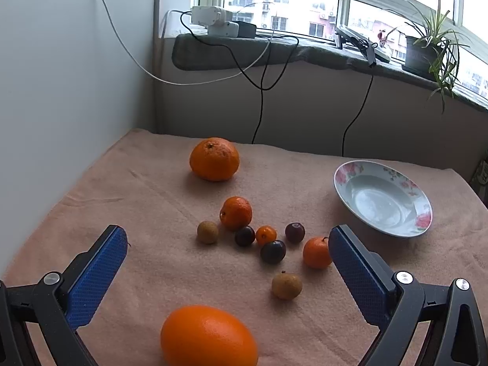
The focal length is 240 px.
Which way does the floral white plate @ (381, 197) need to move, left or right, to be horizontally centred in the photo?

Left.

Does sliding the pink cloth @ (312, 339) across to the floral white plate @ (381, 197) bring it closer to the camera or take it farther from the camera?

Farther.

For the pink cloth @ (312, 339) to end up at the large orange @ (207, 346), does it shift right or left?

Left.

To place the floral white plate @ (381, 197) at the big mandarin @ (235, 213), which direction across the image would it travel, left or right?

Left.

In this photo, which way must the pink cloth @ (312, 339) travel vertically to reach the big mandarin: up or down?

Up.

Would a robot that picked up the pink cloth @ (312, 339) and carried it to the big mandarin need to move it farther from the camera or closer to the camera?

Farther.

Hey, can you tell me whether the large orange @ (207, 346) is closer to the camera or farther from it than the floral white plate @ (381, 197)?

Closer.

